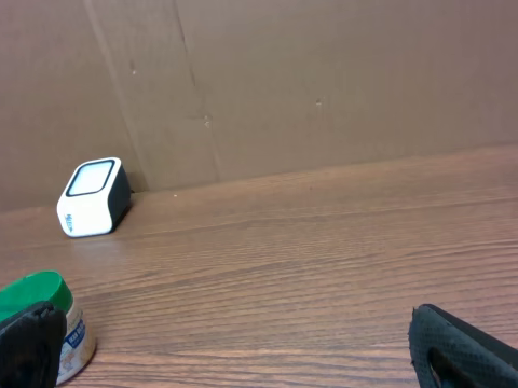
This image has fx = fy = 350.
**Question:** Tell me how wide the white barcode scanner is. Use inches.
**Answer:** 4.5 in

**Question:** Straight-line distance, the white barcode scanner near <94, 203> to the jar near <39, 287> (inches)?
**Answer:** 9.8 in

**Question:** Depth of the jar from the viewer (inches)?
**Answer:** 12.2 in

